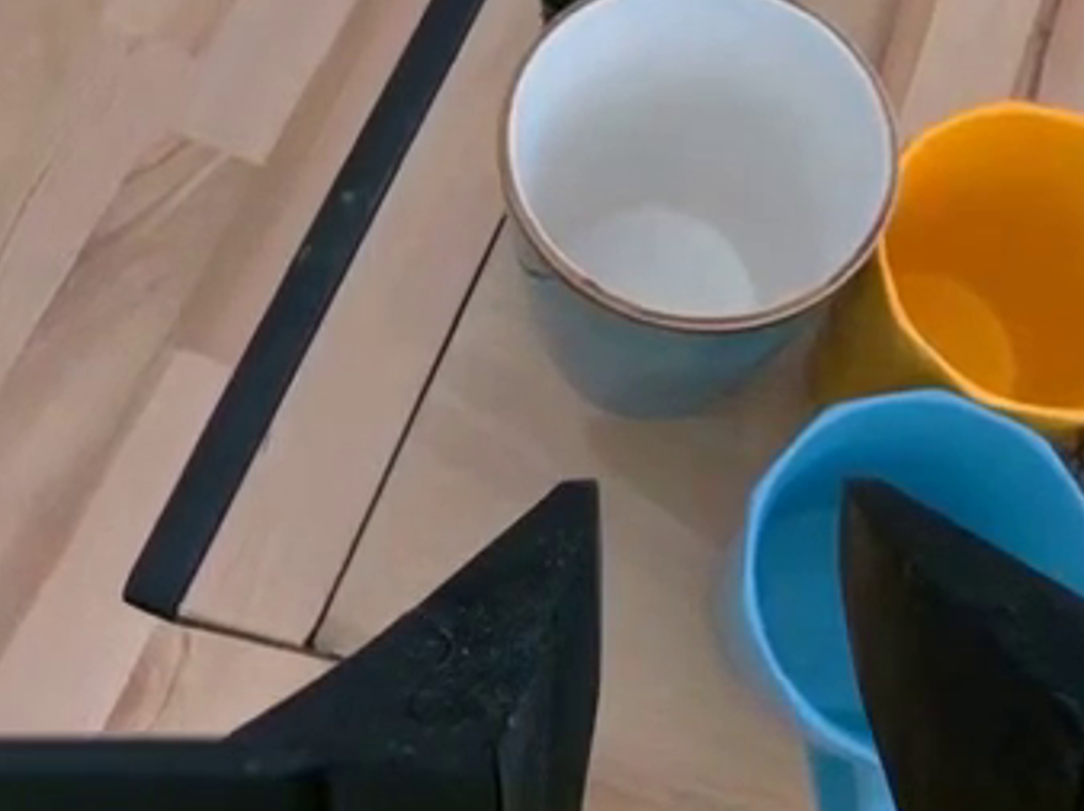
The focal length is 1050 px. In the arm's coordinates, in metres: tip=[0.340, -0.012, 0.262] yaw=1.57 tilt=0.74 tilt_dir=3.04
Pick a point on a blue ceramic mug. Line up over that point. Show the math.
Blue ceramic mug: at (976, 472)
Going straight down, the gripper lands at: (590, 678)
Error right in the picture ~ 0.093 m
Error up in the picture ~ 0.044 m
Picture right, in the arm's axes = (cos(yaw), sin(yaw)) = (cos(1.57), sin(1.57)) = (0.001, 1.000)
Picture up, in the arm's axes = (-sin(yaw), cos(yaw)) = (-1.000, 0.001)
Move = error right * picture right + error up * picture up = 0.093 * (0.001, 1.000) + 0.044 * (-1.000, 0.001) = (-0.044, 0.093) m
Goal = tip + move = (0.340, -0.012) + (-0.044, 0.093) = (0.296, 0.081) m
Length of the move = sqrt((-0.044)**2 + 0.093**2) = 0.103 m
Lined up to begin with (within 0.02 m)? 0.103 >= 0.02, so no
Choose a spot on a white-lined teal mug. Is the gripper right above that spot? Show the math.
White-lined teal mug: at (691, 190)
Going straight down, the gripper lands at: (590, 678)
Error right in the picture ~ 0.018 m
Error up in the picture ~ 0.120 m
Picture right, in the arm's axes = (cos(yaw), sin(yaw)) = (cos(1.57), sin(1.57)) = (0.001, 1.000)
Picture up, in the arm's axes = (-sin(yaw), cos(yaw)) = (-1.000, 0.001)
Move = error right * picture right + error up * picture up = 0.018 * (0.001, 1.000) + 0.120 * (-1.000, 0.001) = (-0.120, 0.018) m
Goal = tip + move = (0.340, -0.012) + (-0.120, 0.018) = (0.220, 0.006) m
Length of the move = sqrt((-0.120)**2 + 0.018**2) = 0.121 m
Lined up (within 0.02 m)? 0.121 >= 0.02, so no
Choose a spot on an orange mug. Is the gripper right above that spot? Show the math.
Orange mug: at (1043, 251)
Going straight down, the gripper lands at: (590, 678)
Error right in the picture ~ 0.132 m
Error up in the picture ~ 0.119 m
Picture right, in the arm's axes = (cos(yaw), sin(yaw)) = (cos(1.57), sin(1.57)) = (0.001, 1.000)
Picture up, in the arm's axes = (-sin(yaw), cos(yaw)) = (-1.000, 0.001)
Move = error right * picture right + error up * picture up = 0.132 * (0.001, 1.000) + 0.119 * (-1.000, 0.001) = (-0.119, 0.132) m
Goal = tip + move = (0.340, -0.012) + (-0.119, 0.132) = (0.221, 0.120) m
Length of the move = sqrt((-0.119)**2 + 0.132**2) = 0.178 m
Lined up (within 0.02 m)? 0.178 >= 0.02, so no
